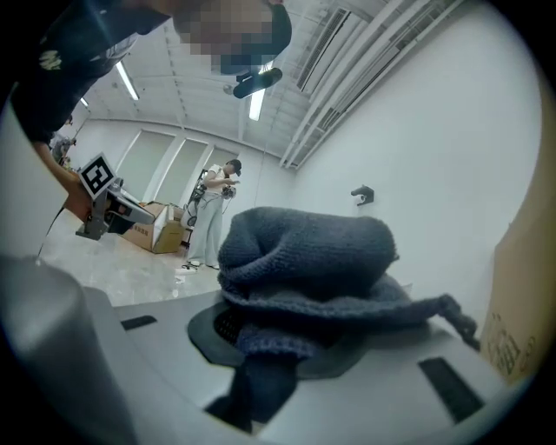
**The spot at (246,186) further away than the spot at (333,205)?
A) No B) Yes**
B) Yes

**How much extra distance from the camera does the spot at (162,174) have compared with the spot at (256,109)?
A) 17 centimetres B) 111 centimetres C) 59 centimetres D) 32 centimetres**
C) 59 centimetres

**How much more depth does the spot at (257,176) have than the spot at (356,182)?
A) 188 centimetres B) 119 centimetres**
A) 188 centimetres

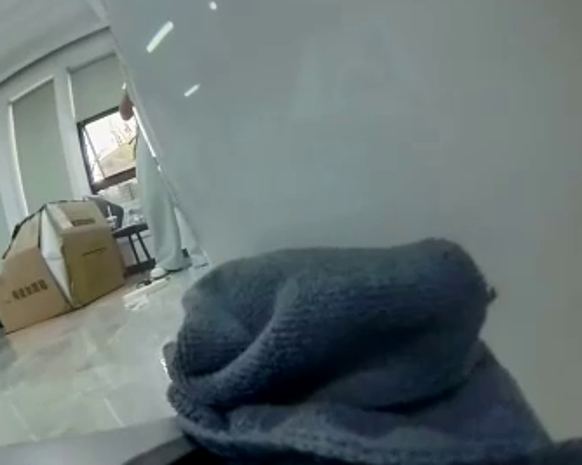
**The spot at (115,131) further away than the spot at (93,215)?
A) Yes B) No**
A) Yes

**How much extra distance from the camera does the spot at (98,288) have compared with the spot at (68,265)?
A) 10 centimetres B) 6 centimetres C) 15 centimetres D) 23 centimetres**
D) 23 centimetres

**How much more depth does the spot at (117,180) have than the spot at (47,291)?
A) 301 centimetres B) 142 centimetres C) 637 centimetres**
B) 142 centimetres

